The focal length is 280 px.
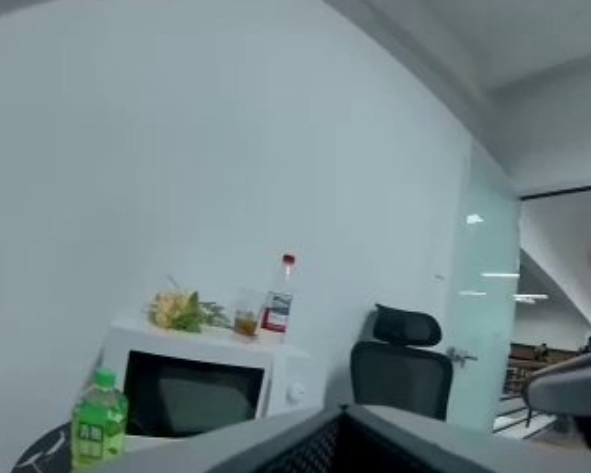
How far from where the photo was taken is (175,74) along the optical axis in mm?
897

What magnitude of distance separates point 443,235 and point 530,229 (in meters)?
2.13

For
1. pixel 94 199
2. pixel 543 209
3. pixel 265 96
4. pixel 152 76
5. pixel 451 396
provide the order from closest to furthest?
pixel 94 199, pixel 152 76, pixel 265 96, pixel 451 396, pixel 543 209

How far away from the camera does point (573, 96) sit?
1.68 metres

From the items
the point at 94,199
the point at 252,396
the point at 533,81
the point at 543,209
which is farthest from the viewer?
the point at 543,209

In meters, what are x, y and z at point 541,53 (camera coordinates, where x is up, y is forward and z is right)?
(1.711, 1.717, 2.042)

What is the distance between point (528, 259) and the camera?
264.7 centimetres

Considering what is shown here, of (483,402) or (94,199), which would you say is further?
(483,402)

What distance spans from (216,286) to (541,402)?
85.6 cm

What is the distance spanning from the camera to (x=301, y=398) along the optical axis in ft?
1.91

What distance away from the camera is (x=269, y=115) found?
1.04 meters

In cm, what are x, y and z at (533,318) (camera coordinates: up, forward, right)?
(-128.8, 351.7, 389.9)

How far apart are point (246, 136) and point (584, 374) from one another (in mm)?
1042

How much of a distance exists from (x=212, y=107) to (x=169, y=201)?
1.170ft

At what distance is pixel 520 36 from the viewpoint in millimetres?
1720

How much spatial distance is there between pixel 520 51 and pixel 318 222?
258.8cm

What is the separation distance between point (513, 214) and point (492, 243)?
1.616 feet

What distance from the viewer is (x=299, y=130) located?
109.0 centimetres

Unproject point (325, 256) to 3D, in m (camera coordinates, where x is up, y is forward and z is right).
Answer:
(-0.074, 1.070, 0.113)

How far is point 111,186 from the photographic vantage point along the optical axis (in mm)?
778

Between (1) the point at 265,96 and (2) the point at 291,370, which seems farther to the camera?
(1) the point at 265,96

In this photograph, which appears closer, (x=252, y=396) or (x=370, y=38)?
(x=252, y=396)

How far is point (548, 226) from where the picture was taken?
106.49 inches
